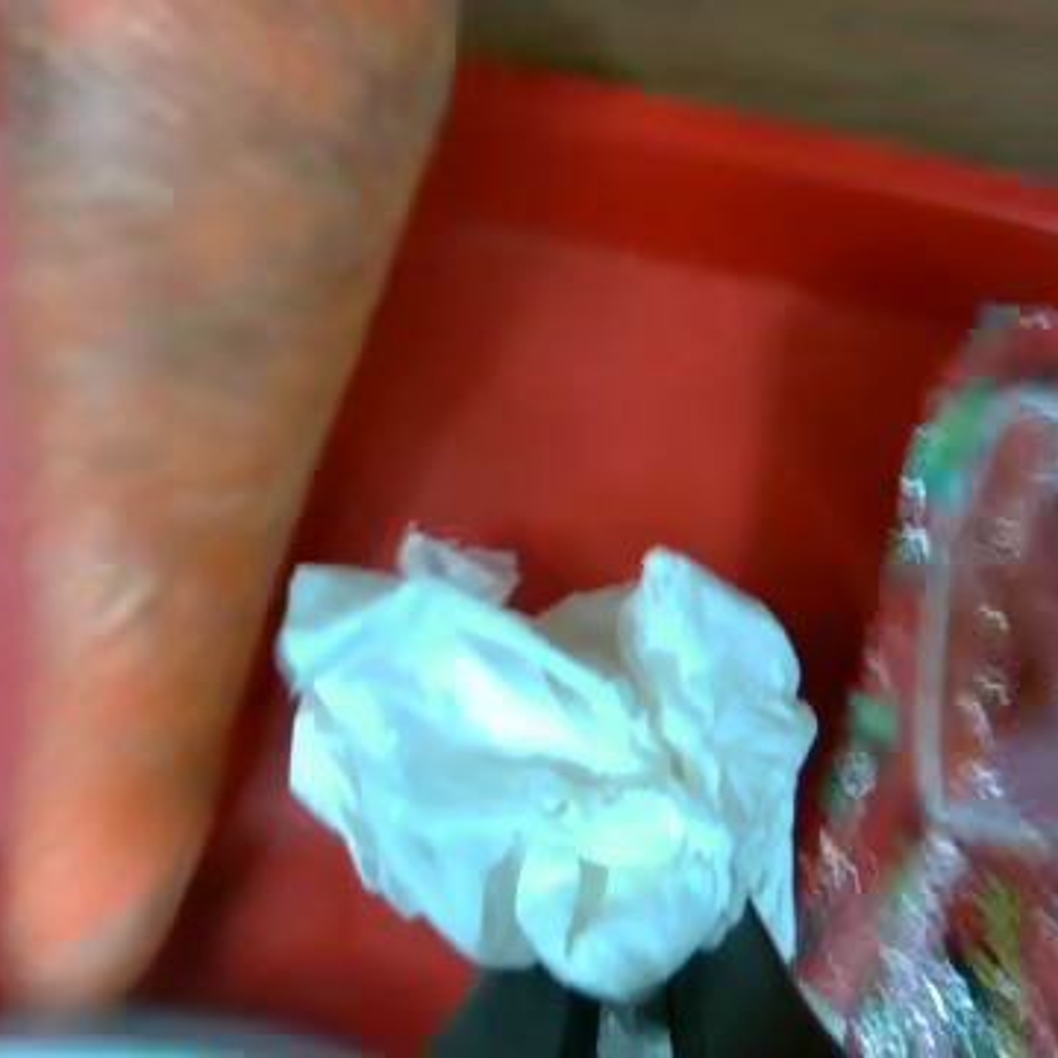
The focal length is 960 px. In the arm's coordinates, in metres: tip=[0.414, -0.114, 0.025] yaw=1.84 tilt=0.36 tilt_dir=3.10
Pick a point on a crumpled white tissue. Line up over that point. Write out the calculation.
Crumpled white tissue: at (545, 765)
Going straight down, the gripper lands at: (611, 762)
Error right in the image ≈ -0.010 m
Error up in the image ≈ 0.014 m
Image right, in the arm's axes = (cos(yaw), sin(yaw)) = (cos(1.84), sin(1.84)) = (-0.266, 0.964)
Image up, in the arm's axes = (-sin(yaw), cos(yaw)) = (-0.964, -0.266)
Move = error right · image right + error up · image up = -0.010 · (-0.266, 0.964) + 0.014 · (-0.964, -0.266) = (-0.011, -0.013) m
Goal = tip + move = (0.414, -0.114) + (-0.011, -0.013) = (0.403, -0.127) m
Distance to move = √((-0.011)² + (-0.013)²) = 0.017 m
Lined up before the move (within 0.02 m)? 0.017 < 0.02, so yes
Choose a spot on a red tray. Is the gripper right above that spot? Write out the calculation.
Red tray: at (674, 177)
Going straight down, the gripper lands at: (611, 762)
Error right in the image ≈ 0.005 m
Error up in the image ≈ 0.072 m
Image right, in the arm's axes = (cos(yaw), sin(yaw)) = (cos(1.84), sin(1.84)) = (-0.266, 0.964)
Image up, in the arm's axes = (-sin(yaw), cos(yaw)) = (-0.964, -0.266)
Move = error right · image right + error up · image up = 0.005 · (-0.266, 0.964) + 0.072 · (-0.964, -0.266) = (-0.071, -0.014) m
Goal = tip + move = (0.414, -0.114) + (-0.071, -0.014) = (0.343, -0.128) m
Distance to move = √((-0.071)² + (-0.014)²) = 0.072 m
Lined up (within 0.02 m)? 0.072 ≥ 0.02, so no
